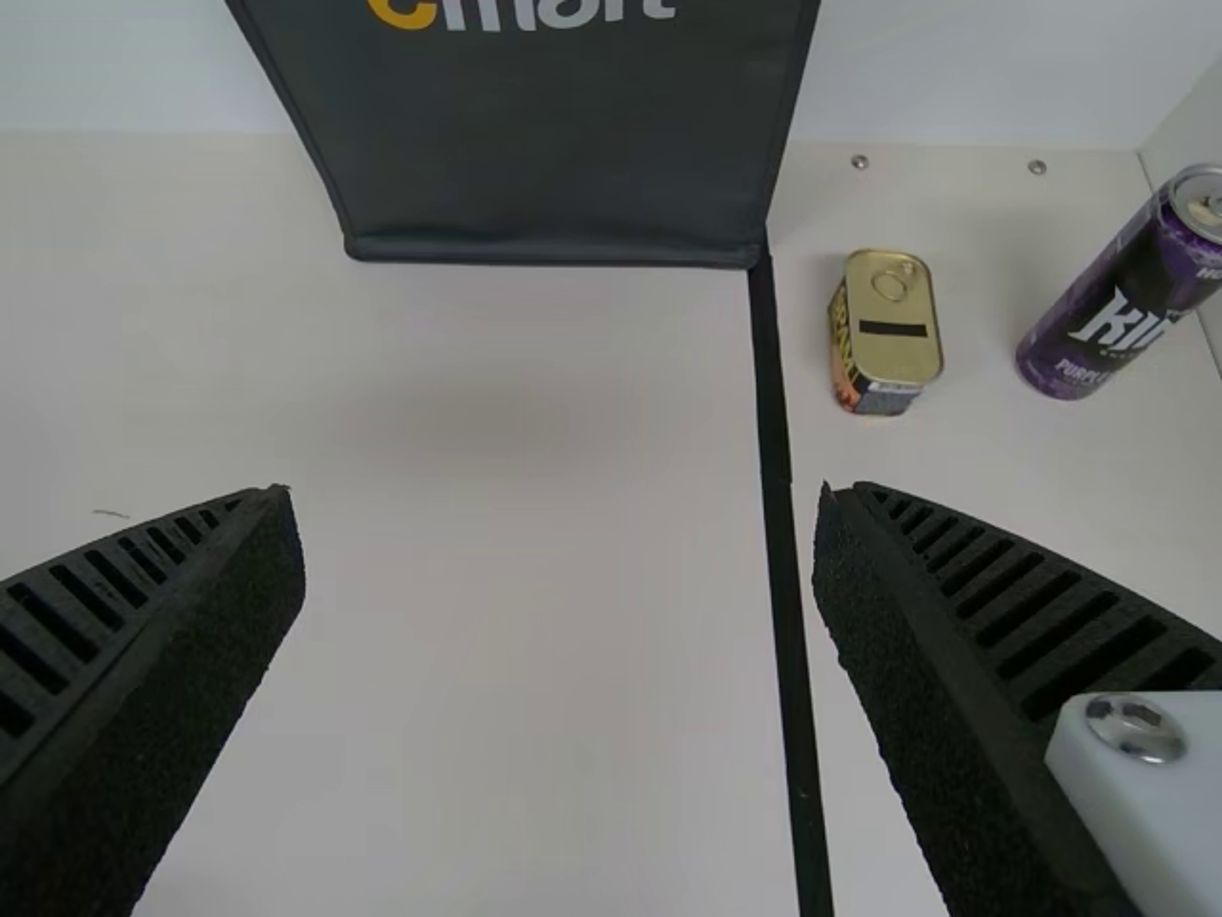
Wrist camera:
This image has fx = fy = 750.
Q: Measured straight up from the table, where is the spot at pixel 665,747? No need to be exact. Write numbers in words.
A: Zero millimetres.
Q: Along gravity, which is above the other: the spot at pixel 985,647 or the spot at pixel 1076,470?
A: The spot at pixel 985,647.
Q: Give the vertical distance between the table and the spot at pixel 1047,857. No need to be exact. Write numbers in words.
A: Three hundred seventy-two millimetres.
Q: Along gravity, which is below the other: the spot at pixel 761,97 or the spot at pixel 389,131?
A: The spot at pixel 389,131.
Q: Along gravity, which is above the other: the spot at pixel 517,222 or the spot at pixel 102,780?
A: The spot at pixel 102,780.
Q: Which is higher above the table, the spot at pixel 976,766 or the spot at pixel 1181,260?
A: The spot at pixel 976,766.
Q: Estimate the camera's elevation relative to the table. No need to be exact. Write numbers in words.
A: Four hundred thirty-six millimetres.
